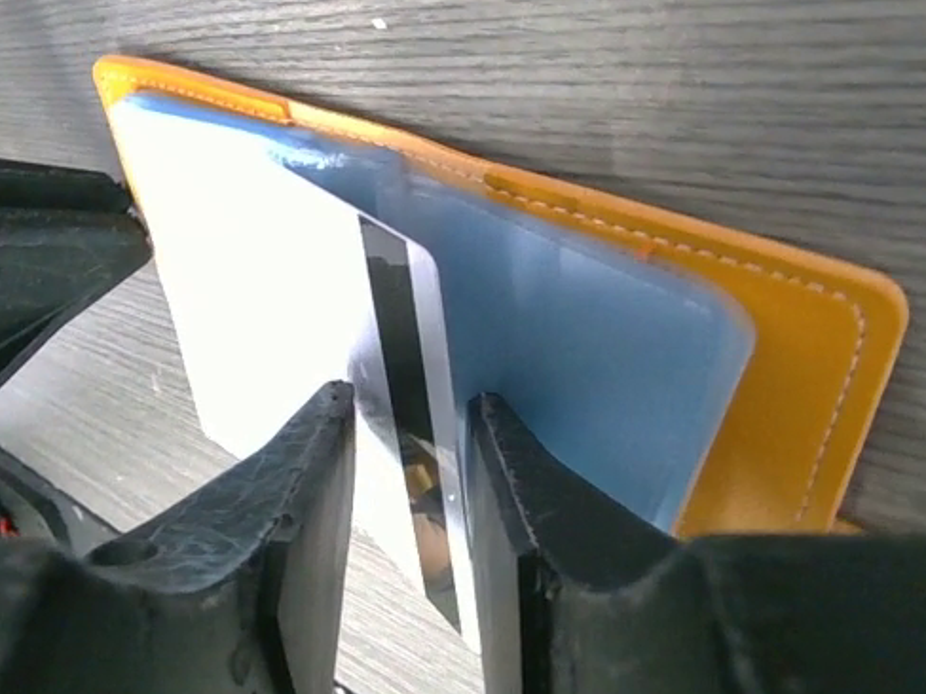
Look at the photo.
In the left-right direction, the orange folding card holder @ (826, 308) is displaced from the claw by 0.052 m right.
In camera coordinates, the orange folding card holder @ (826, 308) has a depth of 0.100 m.
